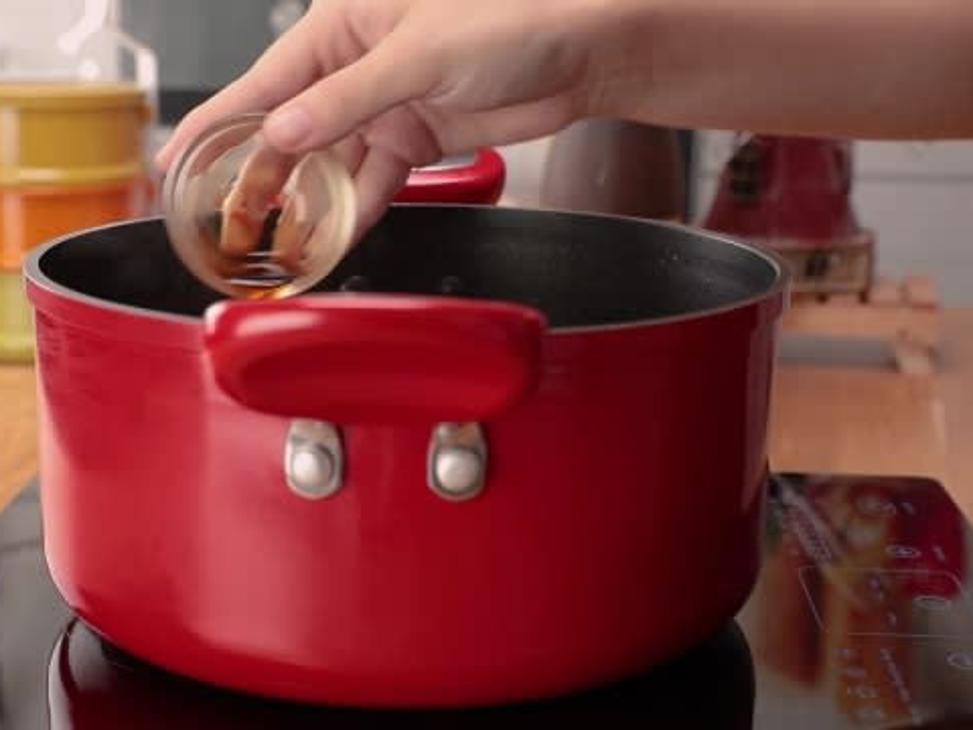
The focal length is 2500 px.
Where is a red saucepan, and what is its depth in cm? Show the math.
Location: (410, 455)
Edge pixels: (45, 473), (763, 436)
Span in pixels = √((763 - 45)² + (473 - 436)²) = 719 px
Actual span ≈ 22.5 cm
Depth = focal length · actual span / span in pixels = 2500 · 22.5 / 719 = 78.2 cm
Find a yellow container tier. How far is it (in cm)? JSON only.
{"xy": [37, 132], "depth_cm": 135.6}
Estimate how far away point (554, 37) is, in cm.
85.4
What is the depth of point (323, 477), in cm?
75.8
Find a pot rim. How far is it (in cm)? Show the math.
Location: (187, 319)
Edge pixels: (23, 270), (789, 276)
Span in pixels = √((789 - 23)² + (276 - 270)²) = 766 px
Actual span ≈ 25.4 cm
Depth = focal length · actual span / span in pixels = 2500 · 25.4 / 766 = 82.9 cm
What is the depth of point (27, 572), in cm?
96.5
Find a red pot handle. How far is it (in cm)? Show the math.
Location: (376, 355)
Edge pixels: (209, 351), (538, 359)
Span in pixels = √((538 - 209)² + (359 - 351)²) = 329 px
Actual span ≈ 9.4 cm
Depth = focal length · actual span / span in pixels = 2500 · 9.4 / 329 = 71.4 cm
